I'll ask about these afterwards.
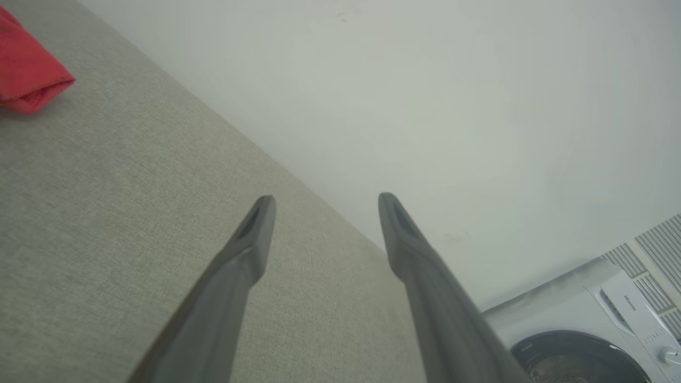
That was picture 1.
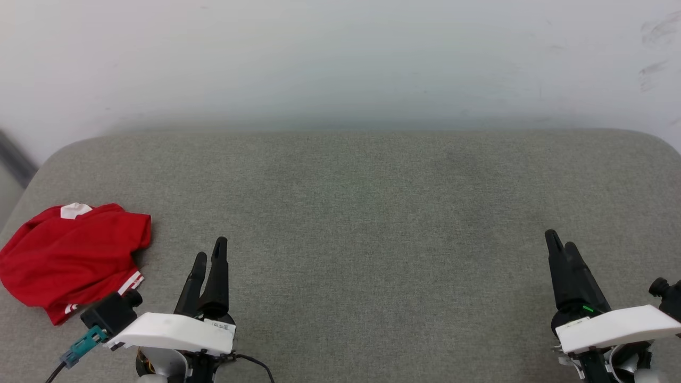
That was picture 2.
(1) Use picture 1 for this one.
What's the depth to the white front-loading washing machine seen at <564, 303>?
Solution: 101.8 cm.
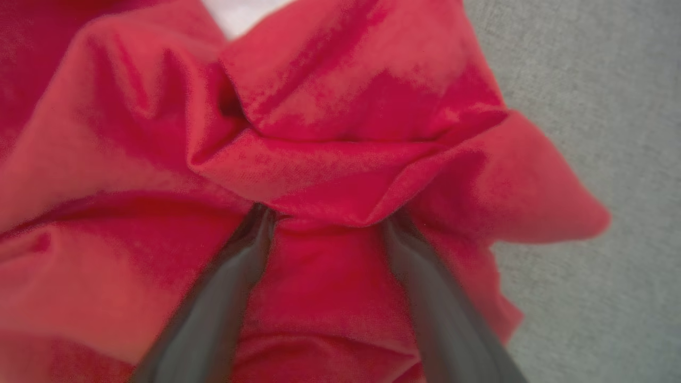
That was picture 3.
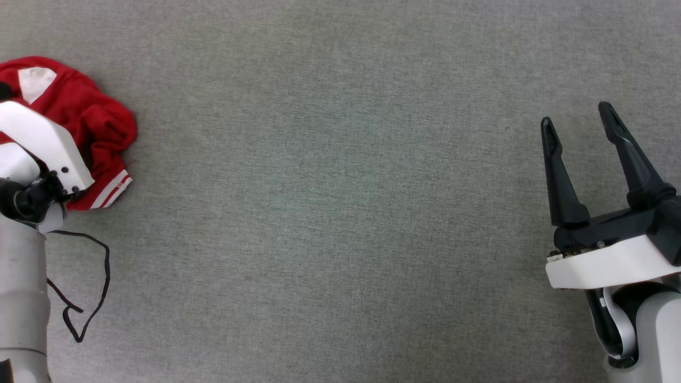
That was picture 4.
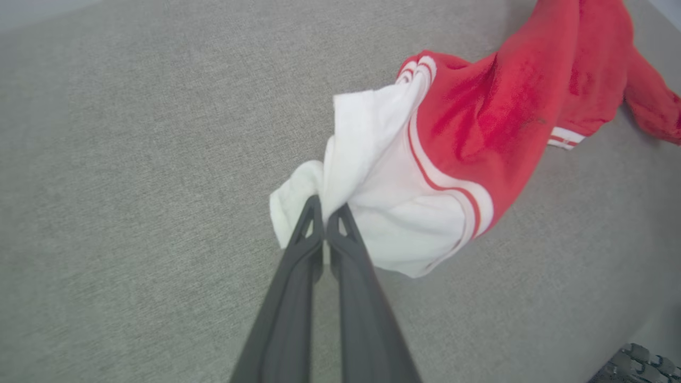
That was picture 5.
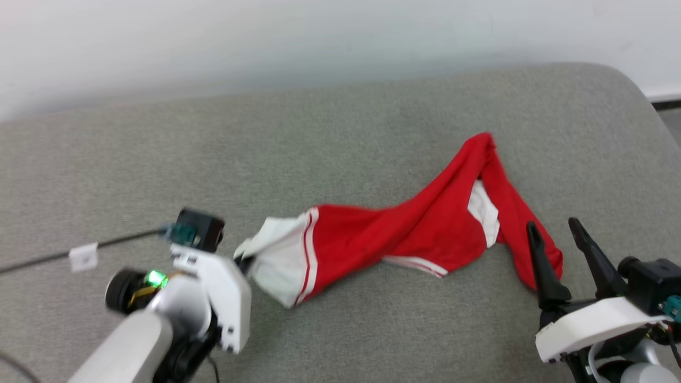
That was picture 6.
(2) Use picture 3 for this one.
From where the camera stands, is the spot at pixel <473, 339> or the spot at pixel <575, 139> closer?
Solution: The spot at pixel <473, 339>.
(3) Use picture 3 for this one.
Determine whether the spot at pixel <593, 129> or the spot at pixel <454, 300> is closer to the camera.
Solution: The spot at pixel <454, 300>.
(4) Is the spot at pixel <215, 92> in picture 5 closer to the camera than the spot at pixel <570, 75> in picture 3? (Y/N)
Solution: N.
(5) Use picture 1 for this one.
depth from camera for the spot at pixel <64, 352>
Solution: 13.0 cm.
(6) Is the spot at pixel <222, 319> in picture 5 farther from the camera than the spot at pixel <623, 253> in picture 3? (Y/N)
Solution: Y.
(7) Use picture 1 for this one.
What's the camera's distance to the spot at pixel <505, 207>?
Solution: 83.4 cm.
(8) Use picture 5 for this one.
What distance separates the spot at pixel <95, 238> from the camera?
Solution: 16.1 cm.
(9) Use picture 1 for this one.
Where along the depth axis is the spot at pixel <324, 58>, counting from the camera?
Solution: 55.4 cm.
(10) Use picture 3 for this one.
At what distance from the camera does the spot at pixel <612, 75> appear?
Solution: 10.2 cm.
